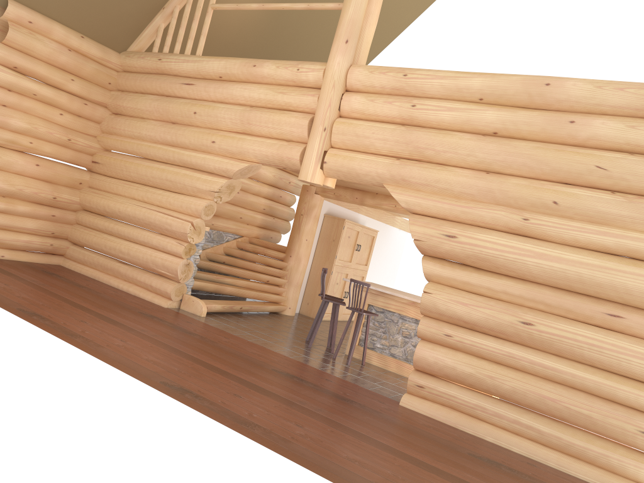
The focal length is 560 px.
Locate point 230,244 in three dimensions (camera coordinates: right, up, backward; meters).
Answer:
(-2.06, -0.08, -12.53)

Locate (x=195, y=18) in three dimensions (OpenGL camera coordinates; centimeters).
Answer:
(-236, 417, -1044)

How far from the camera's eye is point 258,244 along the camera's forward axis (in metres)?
12.9

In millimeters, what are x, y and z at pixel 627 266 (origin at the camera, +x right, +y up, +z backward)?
(3368, -273, -6139)

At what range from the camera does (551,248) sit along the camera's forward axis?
6.58 m

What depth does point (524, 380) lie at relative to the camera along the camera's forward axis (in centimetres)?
653

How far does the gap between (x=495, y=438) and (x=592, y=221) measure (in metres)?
2.77

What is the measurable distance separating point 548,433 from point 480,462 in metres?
1.13

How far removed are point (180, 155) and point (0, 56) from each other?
130 inches

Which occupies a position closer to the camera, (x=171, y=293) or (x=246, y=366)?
(x=246, y=366)

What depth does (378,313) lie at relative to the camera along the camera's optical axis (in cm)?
946

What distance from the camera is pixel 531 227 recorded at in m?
6.75

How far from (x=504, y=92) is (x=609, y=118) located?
1291 mm

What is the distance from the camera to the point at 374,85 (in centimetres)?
817

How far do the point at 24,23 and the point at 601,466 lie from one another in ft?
35.3

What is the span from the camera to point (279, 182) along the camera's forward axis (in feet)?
43.6

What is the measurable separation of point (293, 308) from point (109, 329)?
5711mm

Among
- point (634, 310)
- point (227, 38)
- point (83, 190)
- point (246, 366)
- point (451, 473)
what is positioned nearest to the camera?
point (451, 473)

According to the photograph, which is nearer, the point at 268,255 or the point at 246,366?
the point at 246,366

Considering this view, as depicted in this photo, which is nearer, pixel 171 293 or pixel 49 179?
pixel 171 293

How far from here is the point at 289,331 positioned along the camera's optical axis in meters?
10.4

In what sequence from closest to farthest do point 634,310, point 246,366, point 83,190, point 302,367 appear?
1. point 634,310
2. point 246,366
3. point 302,367
4. point 83,190

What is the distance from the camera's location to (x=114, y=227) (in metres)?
10.5
